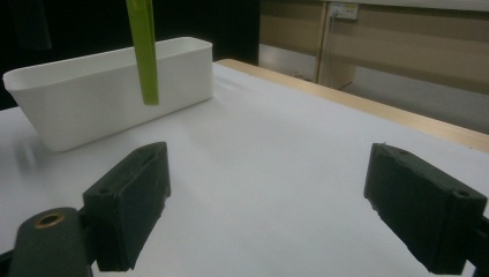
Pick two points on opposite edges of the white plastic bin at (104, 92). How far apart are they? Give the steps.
Real size ≈ 26.0 cm
Opposite edges: (24, 113), (211, 76)
Size in pixels = √((211 - 24)² + (113 - 76)²) = 191 px
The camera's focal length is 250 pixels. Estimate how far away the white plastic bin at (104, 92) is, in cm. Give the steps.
Depth = focal length × real size / size in pixels = 250 × 26.0 / 191 = 34.0 cm
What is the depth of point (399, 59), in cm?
145.2
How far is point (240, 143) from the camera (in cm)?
34.7
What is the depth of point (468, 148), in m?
0.322
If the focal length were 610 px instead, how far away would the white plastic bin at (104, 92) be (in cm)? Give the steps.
Depth = focal length × real size / size in pixels = 610 × 26.0 / 191 = 83.0 cm
